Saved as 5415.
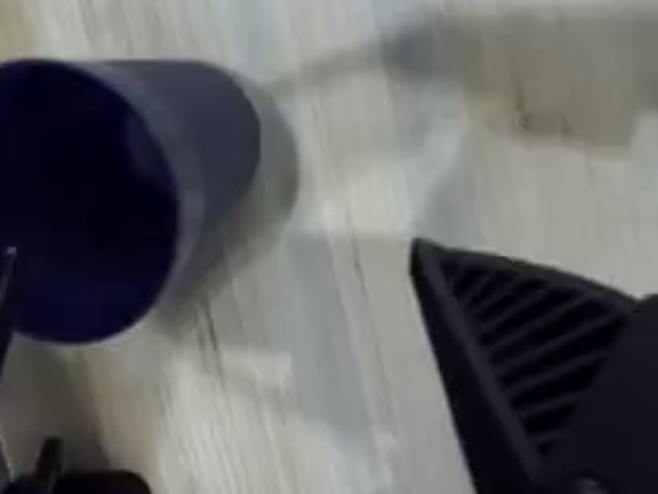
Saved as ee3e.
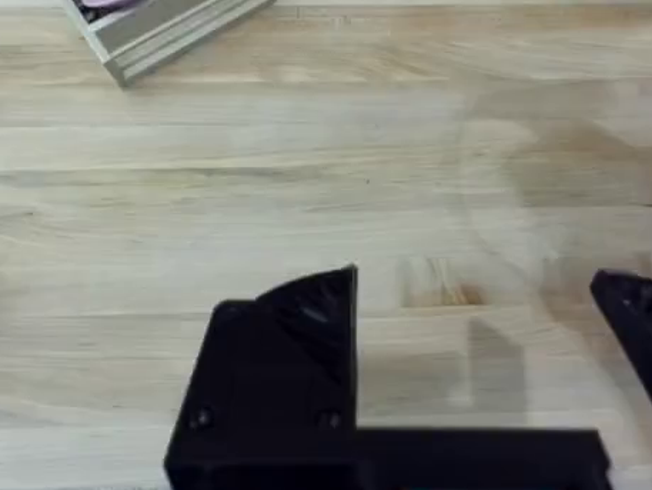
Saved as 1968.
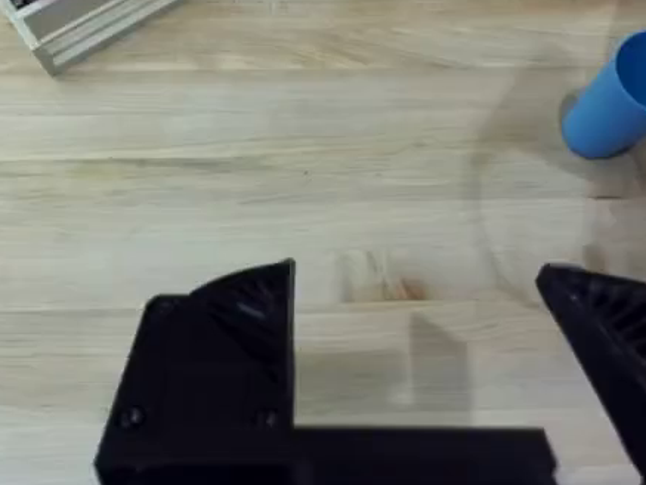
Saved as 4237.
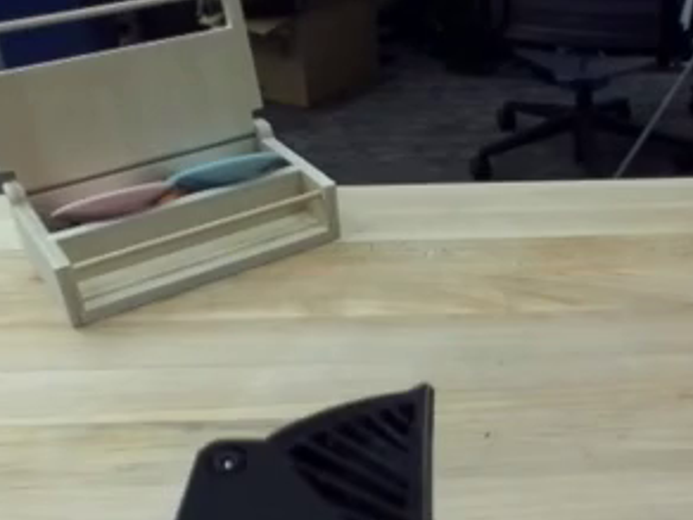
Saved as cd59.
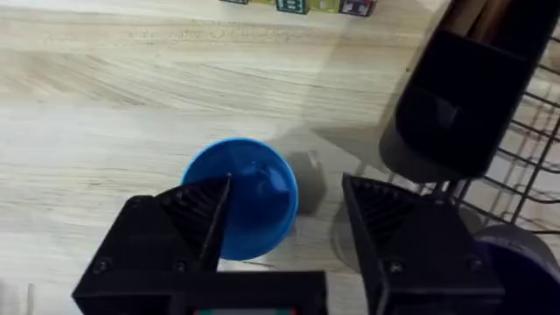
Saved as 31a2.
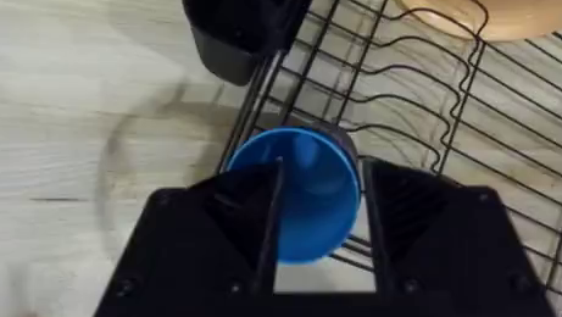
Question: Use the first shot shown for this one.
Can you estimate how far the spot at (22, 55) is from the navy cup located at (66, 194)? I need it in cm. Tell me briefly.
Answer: It comes to 7.4 centimetres.

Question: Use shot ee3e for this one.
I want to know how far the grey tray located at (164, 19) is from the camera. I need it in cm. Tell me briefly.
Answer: Estimated at 53.4 centimetres.

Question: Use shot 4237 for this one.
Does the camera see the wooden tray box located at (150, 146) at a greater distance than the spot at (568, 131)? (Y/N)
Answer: N.

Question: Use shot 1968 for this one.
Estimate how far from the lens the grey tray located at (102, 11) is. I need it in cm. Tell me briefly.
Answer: It's 51.6 centimetres away.

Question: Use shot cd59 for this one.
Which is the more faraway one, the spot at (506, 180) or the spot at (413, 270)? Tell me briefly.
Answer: Looks like the spot at (506, 180).

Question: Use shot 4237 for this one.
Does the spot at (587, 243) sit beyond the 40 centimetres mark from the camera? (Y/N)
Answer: Y.

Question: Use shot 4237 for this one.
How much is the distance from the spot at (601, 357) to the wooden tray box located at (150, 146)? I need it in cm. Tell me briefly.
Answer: About 35.6 centimetres.

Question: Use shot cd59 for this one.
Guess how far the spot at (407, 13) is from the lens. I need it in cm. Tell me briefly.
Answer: Maybe 31.1 centimetres.

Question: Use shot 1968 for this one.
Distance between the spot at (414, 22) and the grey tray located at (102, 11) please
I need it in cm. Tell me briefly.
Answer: About 31.0 centimetres, straight-line.

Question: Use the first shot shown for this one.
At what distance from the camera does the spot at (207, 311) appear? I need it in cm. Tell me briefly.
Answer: Roughly 32.9 centimetres from the viewpoint.

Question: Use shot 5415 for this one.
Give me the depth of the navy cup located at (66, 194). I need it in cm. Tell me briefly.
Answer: Somewhere near 27.5 centimetres.

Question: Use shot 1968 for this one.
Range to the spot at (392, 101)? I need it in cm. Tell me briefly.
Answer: It's about 52.3 centimetres away.

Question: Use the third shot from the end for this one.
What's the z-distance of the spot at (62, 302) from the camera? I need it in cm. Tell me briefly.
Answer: 54.0 centimetres, roughly.

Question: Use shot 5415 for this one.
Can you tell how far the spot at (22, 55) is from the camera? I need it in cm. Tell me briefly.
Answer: 31.4 centimetres or so.

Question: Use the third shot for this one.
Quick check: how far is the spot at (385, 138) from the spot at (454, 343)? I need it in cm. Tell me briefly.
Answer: 19.8 centimetres

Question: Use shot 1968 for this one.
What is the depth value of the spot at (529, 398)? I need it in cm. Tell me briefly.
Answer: Estimated at 45.5 centimetres.

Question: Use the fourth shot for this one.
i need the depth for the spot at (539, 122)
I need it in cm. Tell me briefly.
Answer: About 282.9 centimetres from the camera.

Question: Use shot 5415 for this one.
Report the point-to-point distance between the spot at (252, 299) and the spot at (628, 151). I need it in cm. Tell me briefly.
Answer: I'd say 13.7 centimetres.

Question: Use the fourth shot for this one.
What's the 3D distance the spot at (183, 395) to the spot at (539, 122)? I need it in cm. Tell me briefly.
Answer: They're about 251.7 centimetres apart.

